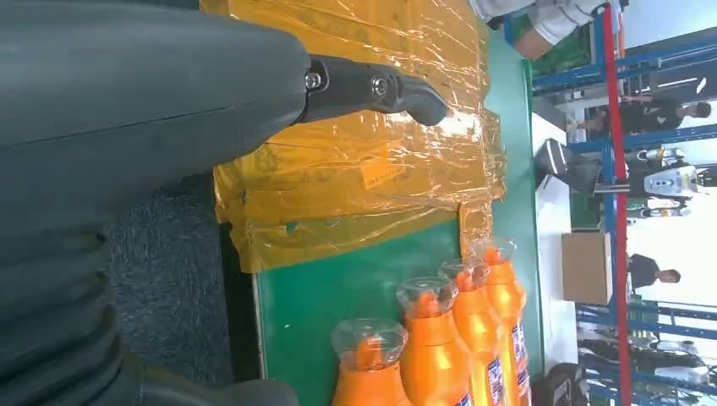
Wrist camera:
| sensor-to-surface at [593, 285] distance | 107.4 cm. |
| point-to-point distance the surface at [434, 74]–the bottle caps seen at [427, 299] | 27.6 cm. |
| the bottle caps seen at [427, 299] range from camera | 35.0 cm. |
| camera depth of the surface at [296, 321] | 27.6 cm. |
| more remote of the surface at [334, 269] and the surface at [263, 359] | The surface at [334, 269]. |
